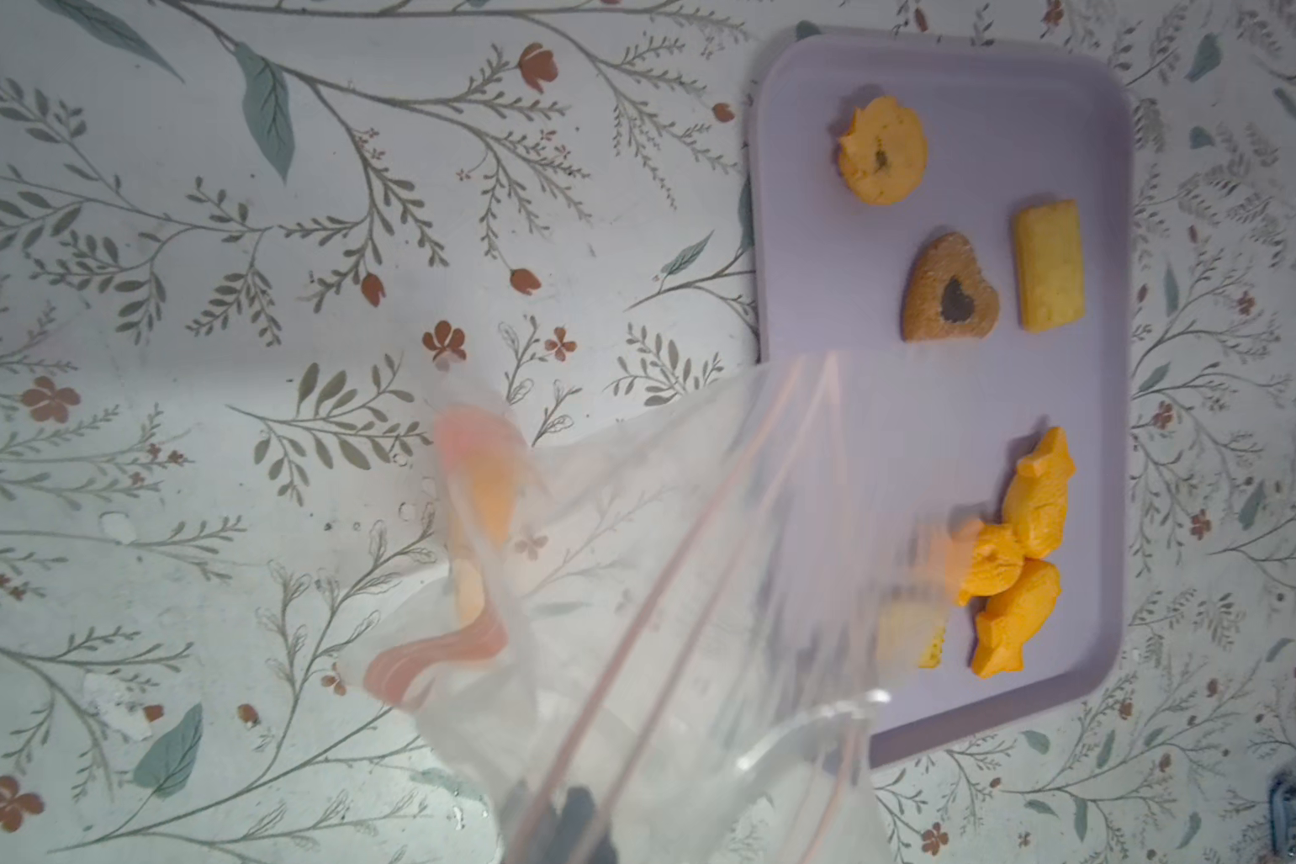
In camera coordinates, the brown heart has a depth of 0.260 m.
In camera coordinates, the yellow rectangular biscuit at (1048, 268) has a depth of 0.273 m.
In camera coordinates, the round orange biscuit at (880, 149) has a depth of 0.240 m.
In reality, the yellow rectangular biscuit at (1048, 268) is 0.034 m wide.
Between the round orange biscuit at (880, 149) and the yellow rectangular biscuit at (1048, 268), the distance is 0.111 m.
